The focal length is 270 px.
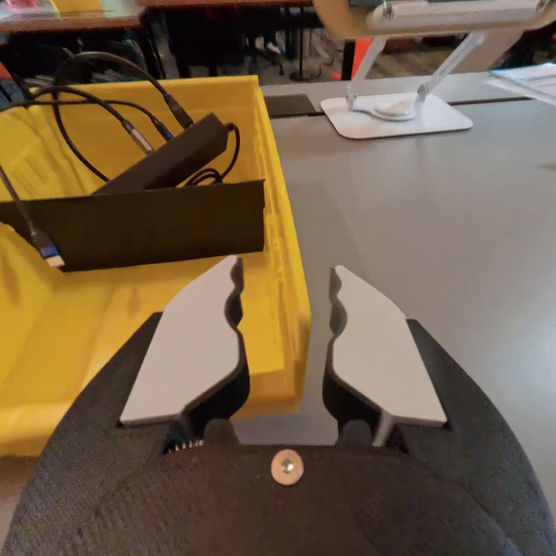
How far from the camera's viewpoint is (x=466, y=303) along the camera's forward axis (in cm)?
21.4

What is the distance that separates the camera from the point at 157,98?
27.1cm

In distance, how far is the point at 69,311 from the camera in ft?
0.736

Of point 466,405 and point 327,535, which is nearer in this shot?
point 327,535

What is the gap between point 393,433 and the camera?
60mm

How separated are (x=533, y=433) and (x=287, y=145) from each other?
41.3 centimetres

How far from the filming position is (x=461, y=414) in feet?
0.195

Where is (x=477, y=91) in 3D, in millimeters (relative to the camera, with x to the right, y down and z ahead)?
(403, -373, 525)

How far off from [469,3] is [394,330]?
42.1 cm

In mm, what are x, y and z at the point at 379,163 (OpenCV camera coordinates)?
(141, -157, 365)

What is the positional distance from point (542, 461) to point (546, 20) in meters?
0.506

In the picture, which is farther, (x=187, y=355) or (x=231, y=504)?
(x=187, y=355)

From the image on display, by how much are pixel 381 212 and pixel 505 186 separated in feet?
0.556

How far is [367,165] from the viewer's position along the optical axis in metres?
0.362

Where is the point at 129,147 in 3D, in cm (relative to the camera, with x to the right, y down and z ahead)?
(-15.7, -13.9, 29.9)

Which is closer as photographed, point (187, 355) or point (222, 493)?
point (222, 493)

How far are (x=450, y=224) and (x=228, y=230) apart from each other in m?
0.233

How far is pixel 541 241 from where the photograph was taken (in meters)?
0.256

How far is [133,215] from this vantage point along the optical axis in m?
0.212

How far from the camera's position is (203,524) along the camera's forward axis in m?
0.043

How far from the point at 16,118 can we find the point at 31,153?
0.088 ft
